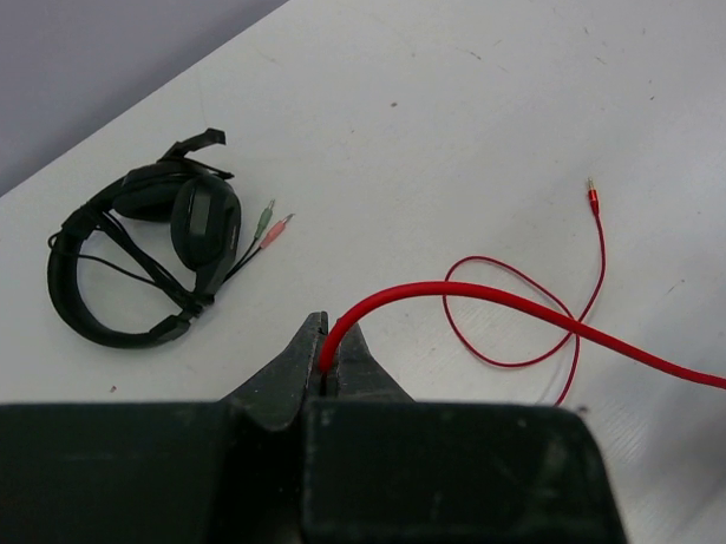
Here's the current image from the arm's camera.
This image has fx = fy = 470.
the depth at pixel (193,249)? Round it.

The camera is 40 cm from pixel (193,249).

Estimate the distance between the camera and pixel (489,230). Round it.

Depth: 45 cm.

How far off is pixel (541,424) from whoever took this picture? Round it.

Approximately 3 cm.

